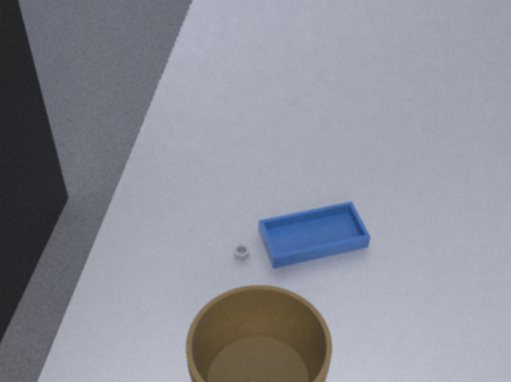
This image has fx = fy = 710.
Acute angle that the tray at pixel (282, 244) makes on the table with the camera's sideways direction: 16 degrees
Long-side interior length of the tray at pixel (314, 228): 3 in
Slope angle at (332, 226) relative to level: 0 degrees
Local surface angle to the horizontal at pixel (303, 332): 78 degrees
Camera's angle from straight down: 45 degrees
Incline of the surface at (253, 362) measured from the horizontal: 0 degrees
